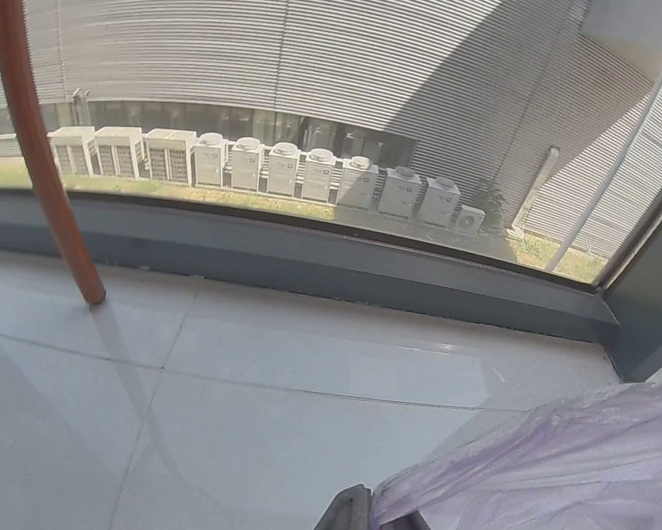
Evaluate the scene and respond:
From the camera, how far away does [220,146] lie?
412 mm

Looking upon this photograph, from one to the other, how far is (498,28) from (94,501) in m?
0.588

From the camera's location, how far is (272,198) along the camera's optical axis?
451mm

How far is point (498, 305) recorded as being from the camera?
418 millimetres

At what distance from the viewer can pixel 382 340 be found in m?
0.385

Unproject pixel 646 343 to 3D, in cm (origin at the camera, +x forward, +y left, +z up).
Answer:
(36.0, -46.5, -9.8)

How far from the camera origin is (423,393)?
335 millimetres

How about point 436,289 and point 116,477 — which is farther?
point 436,289

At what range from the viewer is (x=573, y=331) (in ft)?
1.430

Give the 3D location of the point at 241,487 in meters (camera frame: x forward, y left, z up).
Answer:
(0.236, 0.079, -0.181)

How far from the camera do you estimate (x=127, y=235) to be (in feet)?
1.266

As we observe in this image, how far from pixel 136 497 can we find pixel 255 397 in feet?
0.461

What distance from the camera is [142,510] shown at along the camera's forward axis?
0.205 m

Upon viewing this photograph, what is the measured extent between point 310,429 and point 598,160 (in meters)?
0.489

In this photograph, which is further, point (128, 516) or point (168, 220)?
point (168, 220)

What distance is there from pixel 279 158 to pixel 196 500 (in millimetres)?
379

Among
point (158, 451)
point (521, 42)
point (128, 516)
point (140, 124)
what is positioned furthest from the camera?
point (140, 124)

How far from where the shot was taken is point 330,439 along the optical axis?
0.281 metres

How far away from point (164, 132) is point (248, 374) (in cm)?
31.8

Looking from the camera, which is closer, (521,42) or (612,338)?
(521,42)

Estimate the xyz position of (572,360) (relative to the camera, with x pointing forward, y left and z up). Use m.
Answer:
(0.413, -0.364, -0.133)

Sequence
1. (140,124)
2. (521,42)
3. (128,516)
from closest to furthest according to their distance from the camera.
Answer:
1. (128,516)
2. (521,42)
3. (140,124)

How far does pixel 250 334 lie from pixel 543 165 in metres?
0.421
